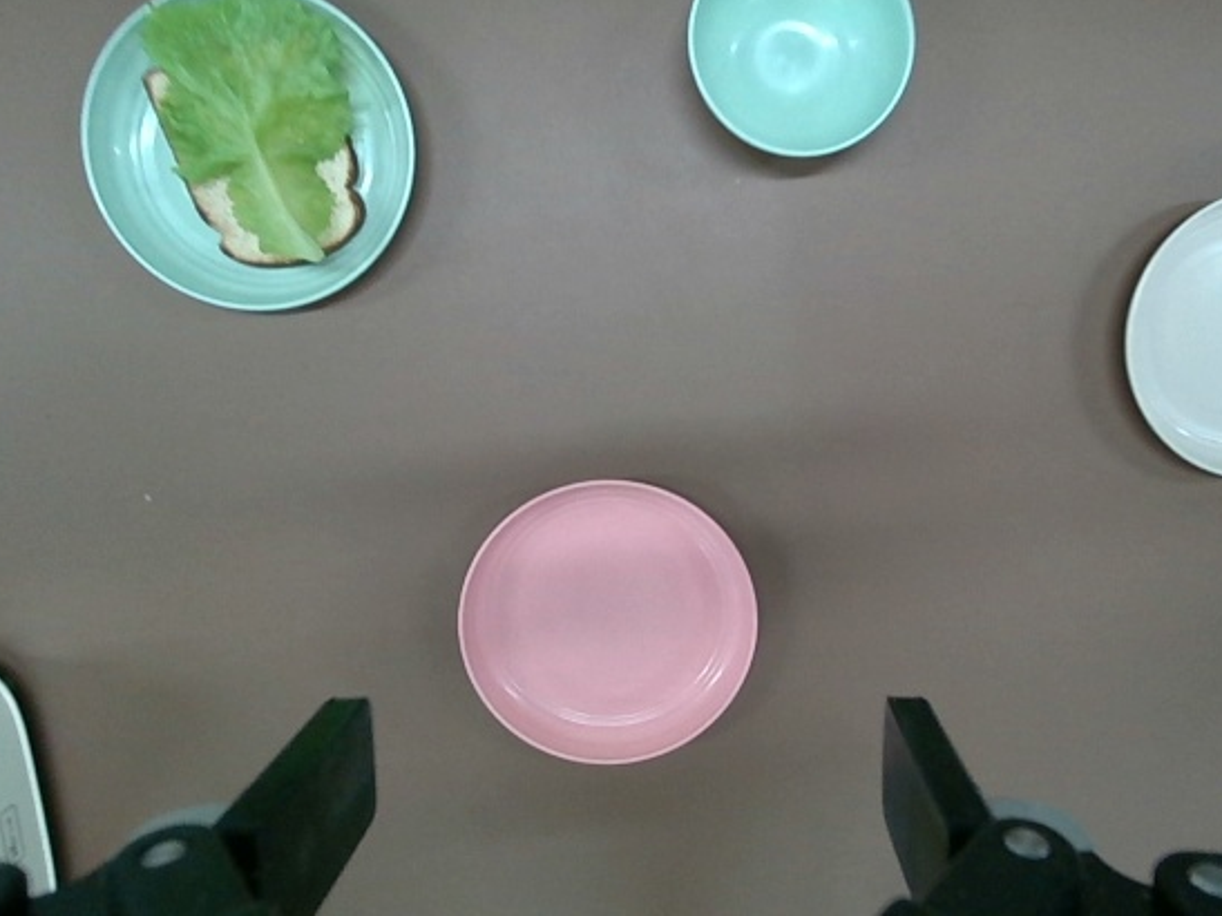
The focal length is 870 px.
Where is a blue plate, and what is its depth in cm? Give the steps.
Position in the image: (139, 195)
Edges: (83, 142), (414, 142)
Size in pixels = 414 − 83 = 331 px
Actual size ≈ 20.0 cm
Depth = focal length × actual size / size in pixels = 870 × 20.0 / 331 = 52.6 cm
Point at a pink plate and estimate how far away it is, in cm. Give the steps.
Position in the image: (606, 597)
Edges: (459, 622), (756, 622)
Size in pixels = 756 − 459 = 297 px
Actual size ≈ 19.7 cm
Depth = focal length × actual size / size in pixels = 870 × 19.7 / 297 = 57.7 cm
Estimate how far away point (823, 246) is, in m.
0.575
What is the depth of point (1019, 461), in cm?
59.8
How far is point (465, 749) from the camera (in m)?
0.606
